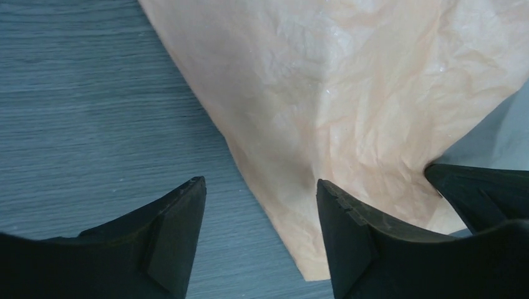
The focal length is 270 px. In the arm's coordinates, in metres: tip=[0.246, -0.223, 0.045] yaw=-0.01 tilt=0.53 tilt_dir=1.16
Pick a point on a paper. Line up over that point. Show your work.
Paper: pixel (342, 85)
Spot straight below the gripper: (250, 163)
Gap right in the picture ≈ 0.056 m
Gap up in the picture ≈ 0.049 m
Picture right, in the arm's axes = (cos(yaw), sin(yaw)) = (cos(-0.01), sin(-0.01)) = (1.000, -0.010)
Picture up, in the arm's axes = (-sin(yaw), cos(yaw)) = (0.010, 1.000)
Move = gap right × picture right + gap up × picture up = 0.056 × (1.000, -0.010) + 0.049 × (0.010, 1.000) = (0.056, 0.048) m
Goal = tip + move = (0.246, -0.223) + (0.056, 0.048) = (0.302, -0.175) m
Distance to move = √(0.056² + 0.048²) = 0.074 m
Lined up to begin with (within 0.02 m)? 0.074 ≥ 0.02, so no
